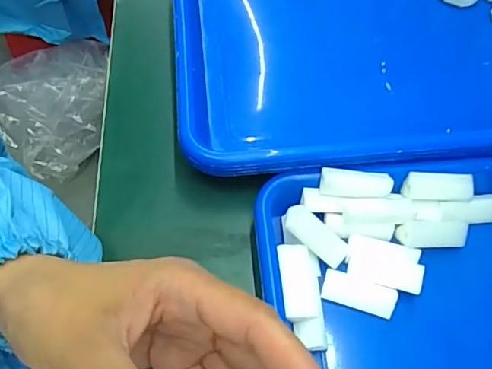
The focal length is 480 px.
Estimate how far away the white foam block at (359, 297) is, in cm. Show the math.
Opposite edges: (323, 282), (396, 305)
Physical span ≈ 5.0 cm
Span in pixels = √((396 − 323)² + (305 − 282)²) = 77 px
Depth = focal length × physical span / span in pixels = 480 × 5.0 / 77 = 31.2 cm
